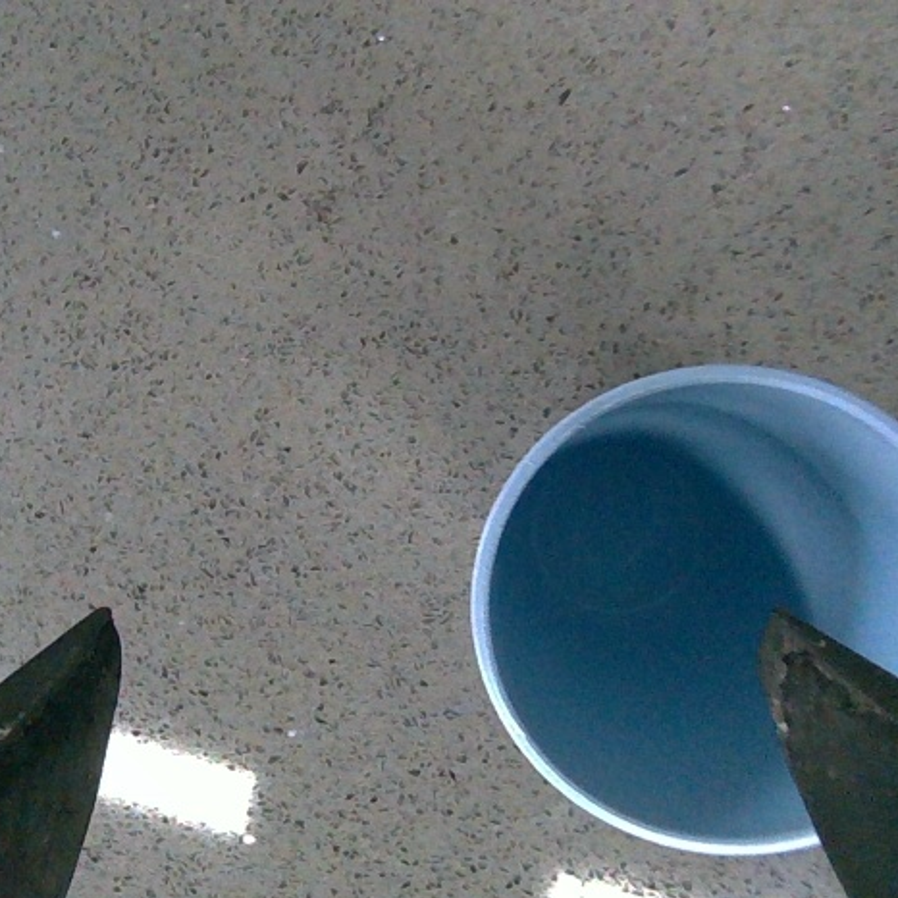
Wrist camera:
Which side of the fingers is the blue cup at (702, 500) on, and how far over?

right by 89 millimeters

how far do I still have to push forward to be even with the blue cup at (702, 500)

107 millimeters

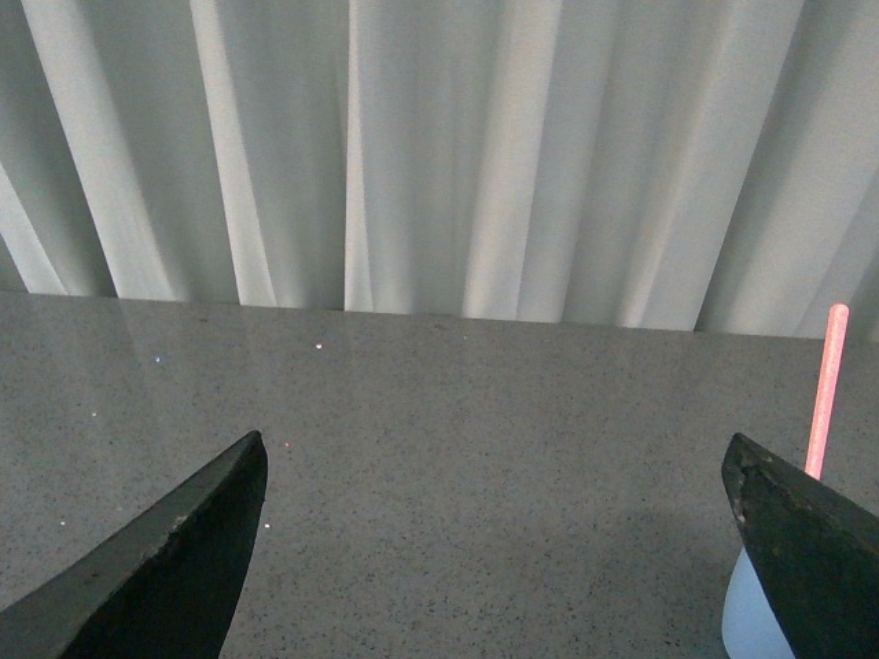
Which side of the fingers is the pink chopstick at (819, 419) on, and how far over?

right by 202 millimeters

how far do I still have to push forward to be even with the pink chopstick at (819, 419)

160 millimeters

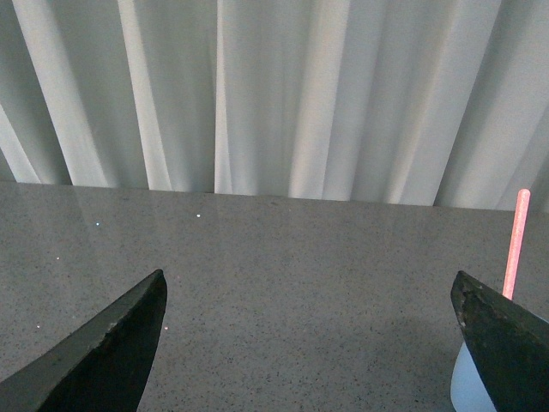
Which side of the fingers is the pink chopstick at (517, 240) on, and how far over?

right by 185 millimeters

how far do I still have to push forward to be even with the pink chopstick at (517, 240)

144 millimeters

